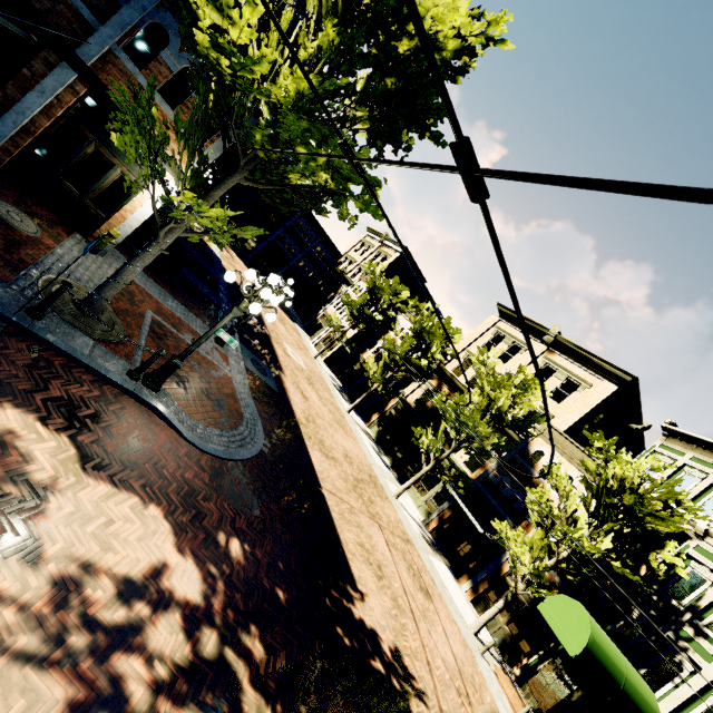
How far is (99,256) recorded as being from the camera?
10180 mm

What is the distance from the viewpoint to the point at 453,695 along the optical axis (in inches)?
396

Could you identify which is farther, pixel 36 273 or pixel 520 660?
pixel 520 660

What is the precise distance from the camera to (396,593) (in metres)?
11.6

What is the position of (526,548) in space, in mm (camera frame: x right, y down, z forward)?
(6772, 7661, 14211)

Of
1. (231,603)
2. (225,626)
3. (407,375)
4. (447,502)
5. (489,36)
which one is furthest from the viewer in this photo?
(407,375)

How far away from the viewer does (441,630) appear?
41.7ft

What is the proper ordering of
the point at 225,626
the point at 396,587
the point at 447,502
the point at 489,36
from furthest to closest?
the point at 447,502
the point at 396,587
the point at 489,36
the point at 225,626

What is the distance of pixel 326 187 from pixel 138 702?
855cm

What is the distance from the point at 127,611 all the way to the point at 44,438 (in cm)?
263

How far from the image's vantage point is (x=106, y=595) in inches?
170

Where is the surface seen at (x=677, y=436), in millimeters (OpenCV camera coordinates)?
(16975, 4207, 18828)

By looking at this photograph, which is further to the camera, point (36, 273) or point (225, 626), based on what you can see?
point (36, 273)

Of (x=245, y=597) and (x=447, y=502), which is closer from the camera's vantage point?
(x=245, y=597)

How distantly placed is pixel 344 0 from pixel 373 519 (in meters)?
15.6

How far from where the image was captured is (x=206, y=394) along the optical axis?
9953 mm

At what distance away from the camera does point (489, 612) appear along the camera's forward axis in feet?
49.2

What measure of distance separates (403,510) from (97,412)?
1717 cm

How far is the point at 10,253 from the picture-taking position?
707 centimetres

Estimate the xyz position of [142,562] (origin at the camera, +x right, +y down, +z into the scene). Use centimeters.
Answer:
(-301, 288, 500)

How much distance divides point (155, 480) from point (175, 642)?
2.53m

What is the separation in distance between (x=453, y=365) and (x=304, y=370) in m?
12.1

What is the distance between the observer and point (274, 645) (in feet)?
19.5
